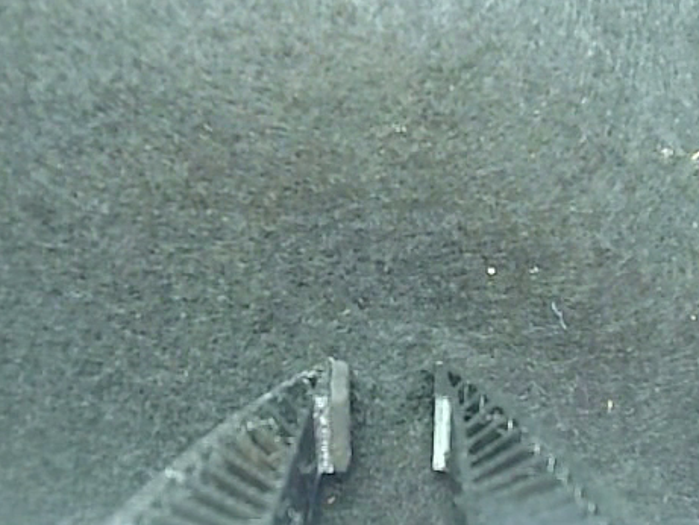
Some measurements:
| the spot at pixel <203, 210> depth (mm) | 135 |
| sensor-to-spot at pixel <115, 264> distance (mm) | 136 |
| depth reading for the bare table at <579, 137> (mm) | 133 |
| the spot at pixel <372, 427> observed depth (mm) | 140 |
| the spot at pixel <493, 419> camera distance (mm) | 124 |
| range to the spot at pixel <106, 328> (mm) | 138 |
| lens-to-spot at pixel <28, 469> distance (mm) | 141 |
